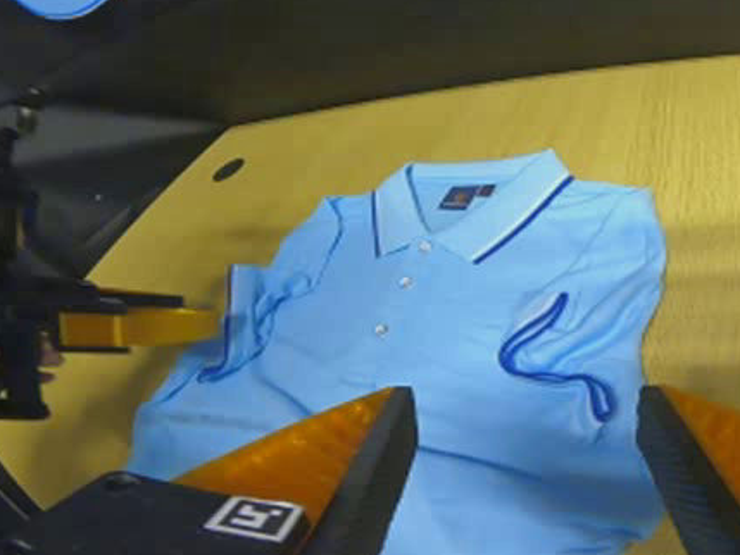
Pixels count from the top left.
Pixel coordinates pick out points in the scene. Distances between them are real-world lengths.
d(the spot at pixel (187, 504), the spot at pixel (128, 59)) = 28.6 inches
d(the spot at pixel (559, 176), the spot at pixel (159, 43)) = 21.2 inches
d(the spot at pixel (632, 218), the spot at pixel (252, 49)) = 19.9 inches
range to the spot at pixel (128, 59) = 25.4 inches
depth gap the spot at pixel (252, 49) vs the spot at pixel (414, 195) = 5.1 inches
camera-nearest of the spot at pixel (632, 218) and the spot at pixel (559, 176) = the spot at pixel (632, 218)
